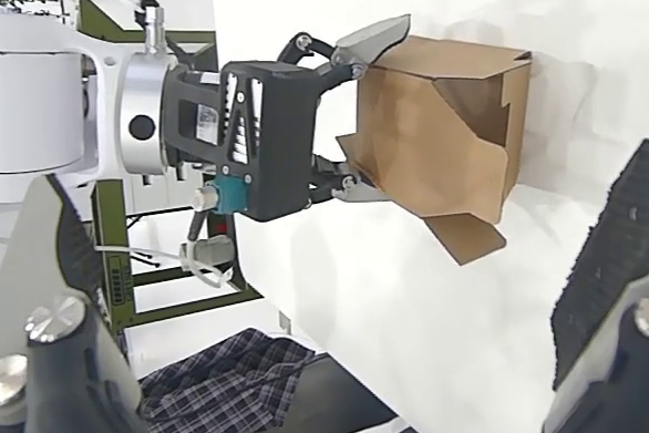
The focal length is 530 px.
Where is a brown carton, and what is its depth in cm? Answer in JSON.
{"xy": [440, 133], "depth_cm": 28.5}
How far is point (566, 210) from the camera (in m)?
0.310
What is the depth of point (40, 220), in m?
0.101
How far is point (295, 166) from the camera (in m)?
0.233
